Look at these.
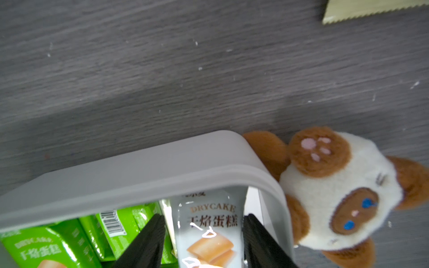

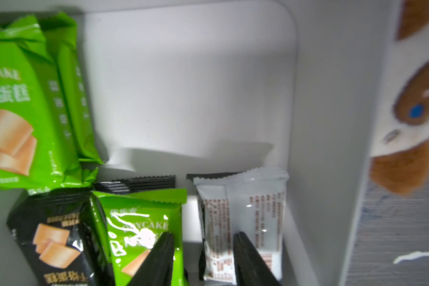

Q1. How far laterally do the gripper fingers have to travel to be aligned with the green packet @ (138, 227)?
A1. Left: 40 millimeters.

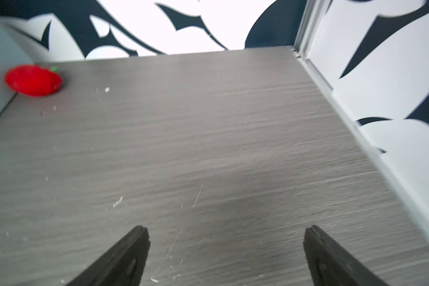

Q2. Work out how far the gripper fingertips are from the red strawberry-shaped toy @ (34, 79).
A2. 404 millimeters.

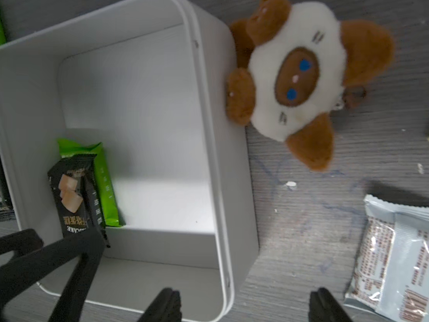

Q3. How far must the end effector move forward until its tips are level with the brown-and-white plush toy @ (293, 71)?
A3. 81 millimeters.

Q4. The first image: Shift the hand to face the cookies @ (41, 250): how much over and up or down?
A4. Left: 113 millimeters, down: 23 millimeters.

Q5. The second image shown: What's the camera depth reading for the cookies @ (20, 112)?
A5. 76 millimeters.

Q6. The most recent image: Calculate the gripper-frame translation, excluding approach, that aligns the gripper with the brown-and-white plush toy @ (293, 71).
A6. Right: 21 millimeters, up: 61 millimeters.

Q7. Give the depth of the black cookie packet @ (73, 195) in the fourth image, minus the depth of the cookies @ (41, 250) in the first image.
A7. 118 millimeters.

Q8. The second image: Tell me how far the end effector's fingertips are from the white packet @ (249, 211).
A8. 28 millimeters.

